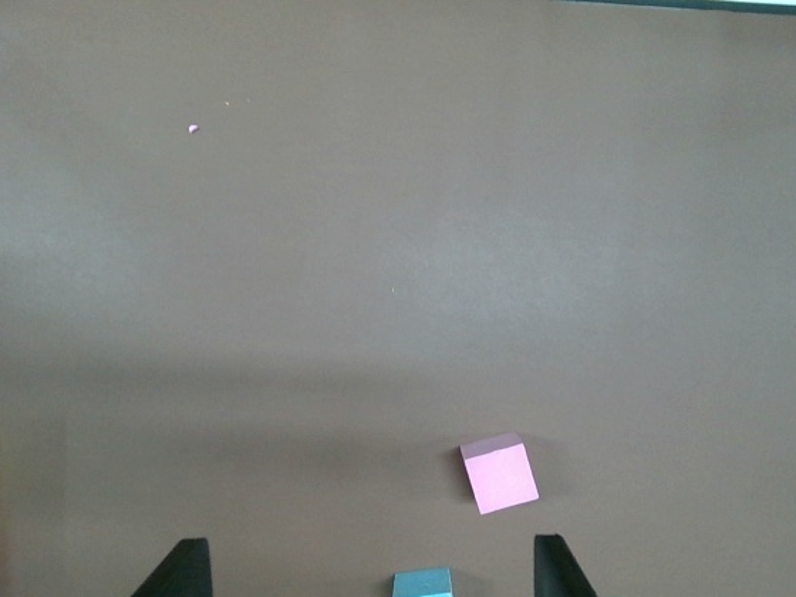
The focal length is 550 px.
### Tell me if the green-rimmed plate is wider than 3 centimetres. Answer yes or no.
no green-rimmed plate visible

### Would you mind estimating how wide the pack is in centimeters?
not in frame

